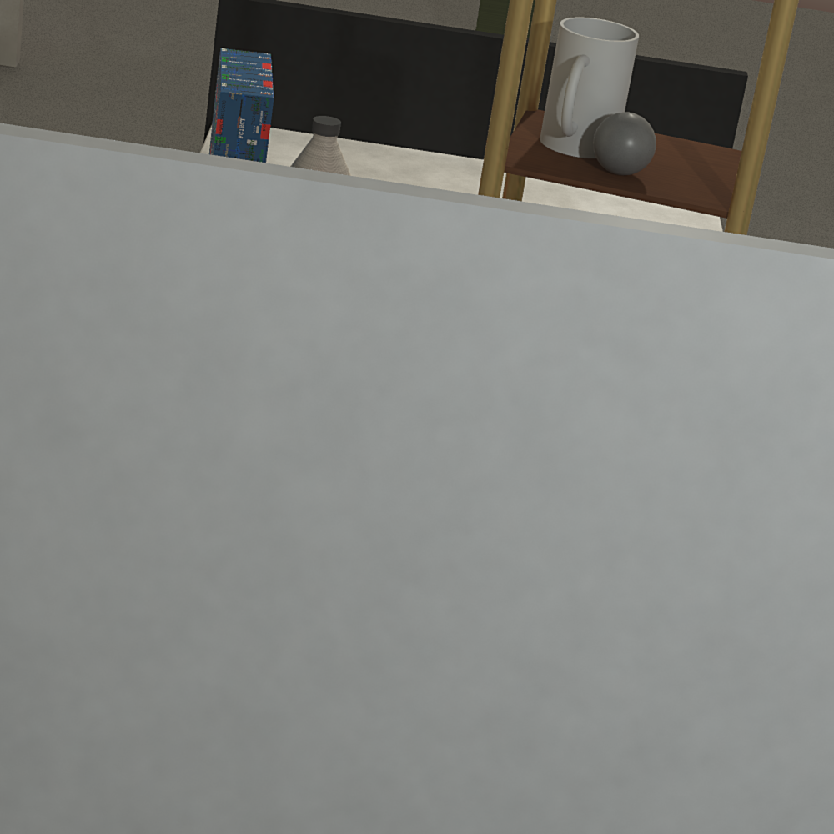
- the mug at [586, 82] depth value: 2.01 meters
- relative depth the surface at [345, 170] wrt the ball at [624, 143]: 0.41 meters
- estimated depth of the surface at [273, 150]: 2.85 meters
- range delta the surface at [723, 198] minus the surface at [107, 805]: 0.42 meters
